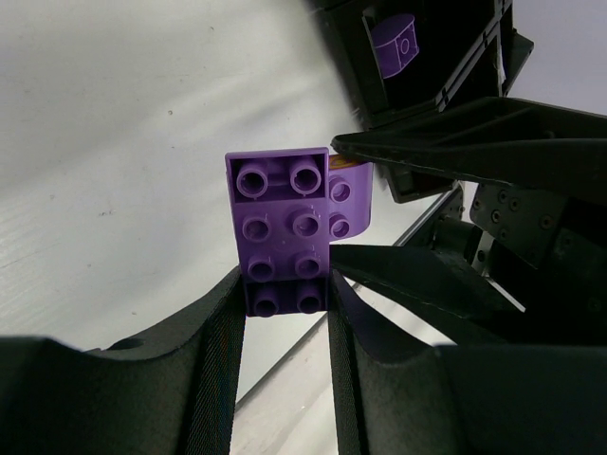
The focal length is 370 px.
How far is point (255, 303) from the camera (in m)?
0.133
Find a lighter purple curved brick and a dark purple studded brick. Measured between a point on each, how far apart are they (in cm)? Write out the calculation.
Lighter purple curved brick: pixel (348, 198), depth ≈ 14.4 cm
Dark purple studded brick: pixel (283, 232), depth ≈ 12.1 cm
Gap in the image plane ≈ 2.7 cm
Depth gap = 14.4 - 12.1 = 2.3 cm
Distance = √(gap in the image plane² + depth gap²) = √(2.7² + 2.3²) = 3.5 cm
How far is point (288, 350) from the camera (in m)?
0.413
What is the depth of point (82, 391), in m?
0.044
